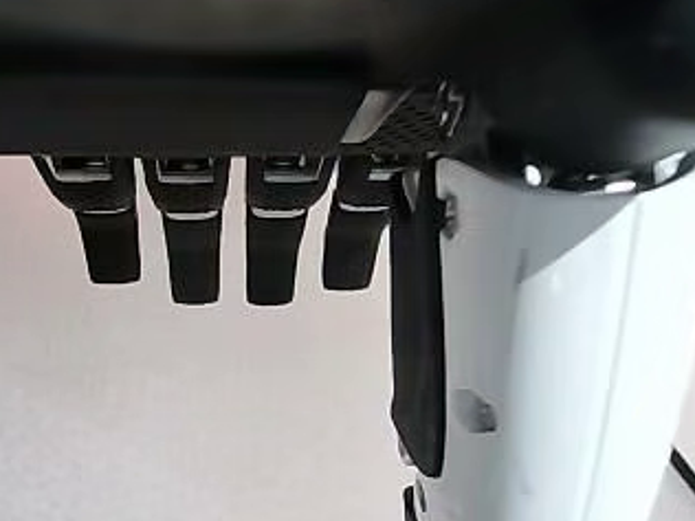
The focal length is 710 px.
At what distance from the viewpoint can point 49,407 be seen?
2.202ft

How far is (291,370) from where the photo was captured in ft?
3.119

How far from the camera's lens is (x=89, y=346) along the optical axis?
74.9 centimetres

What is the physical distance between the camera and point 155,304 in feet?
2.785

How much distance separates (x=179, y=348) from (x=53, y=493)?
253 mm

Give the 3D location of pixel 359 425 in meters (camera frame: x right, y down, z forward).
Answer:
(0.016, 0.231, 0.983)

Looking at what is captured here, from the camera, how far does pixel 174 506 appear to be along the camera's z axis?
0.706 metres

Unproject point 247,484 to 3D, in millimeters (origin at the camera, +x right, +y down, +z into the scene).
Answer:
(-115, 259, 789)

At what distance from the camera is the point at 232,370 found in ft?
2.872

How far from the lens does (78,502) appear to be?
0.636 metres

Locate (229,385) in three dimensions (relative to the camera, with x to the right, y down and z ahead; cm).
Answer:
(-14.6, 15.5, 85.8)

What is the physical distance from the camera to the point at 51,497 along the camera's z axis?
0.620 m

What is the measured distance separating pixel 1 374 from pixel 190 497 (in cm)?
23.6

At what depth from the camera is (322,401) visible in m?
0.958
